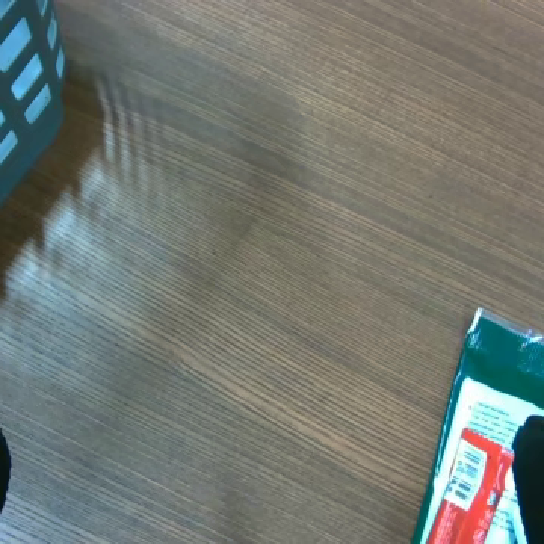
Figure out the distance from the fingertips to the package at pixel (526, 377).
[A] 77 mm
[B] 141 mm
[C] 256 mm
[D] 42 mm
C
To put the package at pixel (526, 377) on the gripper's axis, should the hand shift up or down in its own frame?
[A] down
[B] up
A
